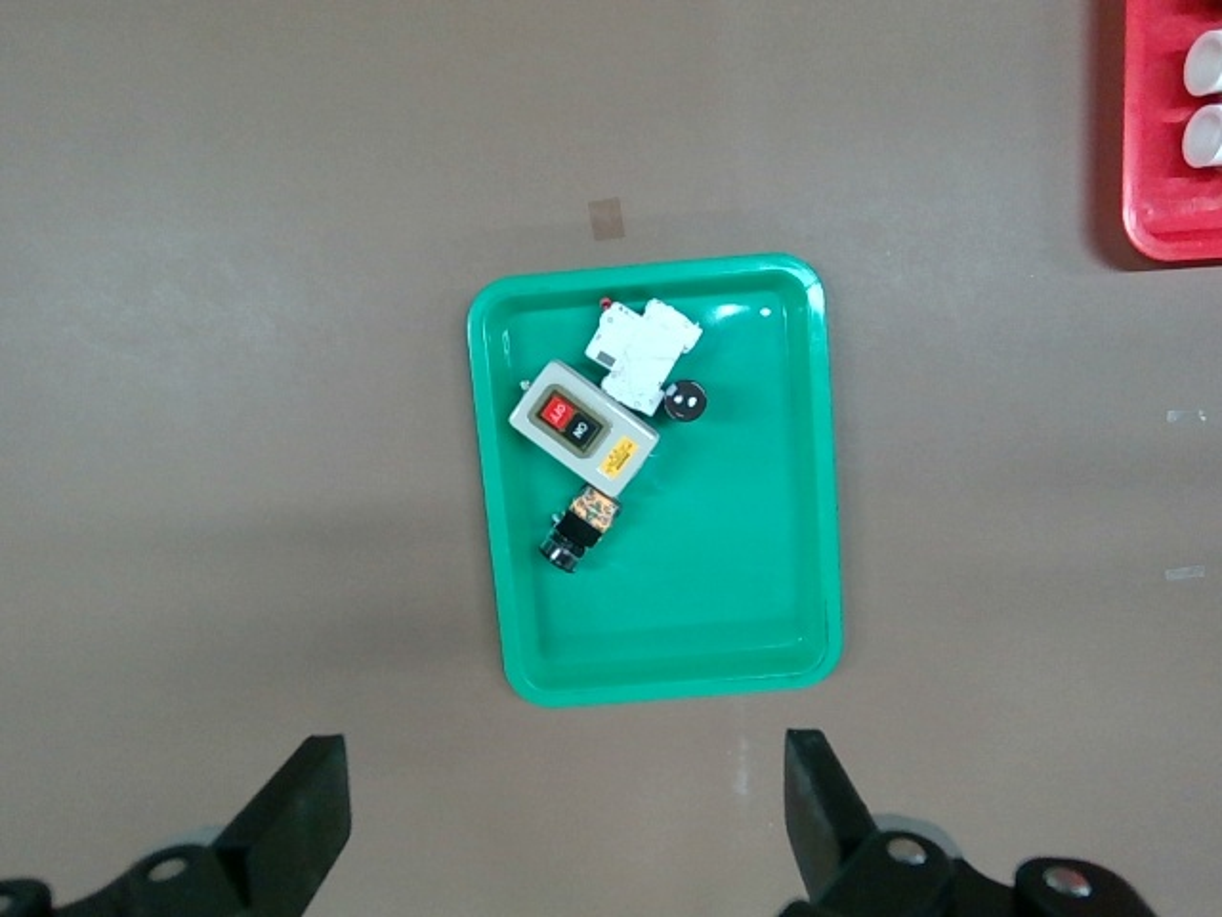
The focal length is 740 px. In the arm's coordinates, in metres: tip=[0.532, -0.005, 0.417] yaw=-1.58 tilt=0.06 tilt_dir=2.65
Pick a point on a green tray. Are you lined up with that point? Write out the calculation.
Green tray: at (764, 572)
Going straight down, the gripper lands at: (617, 480)
Gap right in the picture ≈ 0.115 m
Gap up in the picture ≈ -0.085 m
Picture right, in the arm's axes = (cos(yaw), sin(yaw)) = (cos(-1.58), sin(-1.58)) = (-0.009, -1.000)
Picture up, in the arm's axes = (-sin(yaw), cos(yaw)) = (1.000, -0.009)
Move = gap right × picture right + gap up × picture up = 0.115 × (-0.009, -1.000) + (-0.085) × (1.000, -0.009) = (-0.086, -0.114) m
Target = tip + move = (0.532, -0.005) + (-0.086, -0.114) = (0.446, -0.119) m
Length of the move = √((-0.086)² + (-0.114)²) = 0.143 m
Lined up (within 0.02 m)? 0.143 ≥ 0.02, so no
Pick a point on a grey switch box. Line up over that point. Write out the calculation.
Grey switch box: at (583, 423)
Going straight down, the gripper lands at: (617, 480)
Gap right in the picture ≈ -0.023 m
Gap up in the picture ≈ 0.042 m
Picture right, in the arm's axes = (cos(yaw), sin(yaw)) = (cos(-1.58), sin(-1.58)) = (-0.009, -1.000)
Picture up, in the arm's axes = (-sin(yaw), cos(yaw)) = (1.000, -0.009)
Move = gap right × picture right + gap up × picture up = -0.023 × (-0.009, -1.000) + 0.042 × (1.000, -0.009) = (0.042, 0.023) m
Target = tip + move = (0.532, -0.005) + (0.042, 0.023) = (0.574, 0.018) m
Length of the move = √(0.042² + 0.023²) = 0.048 m
Lined up before the move (within 0.02 m)? 0.048 ≥ 0.02, so no
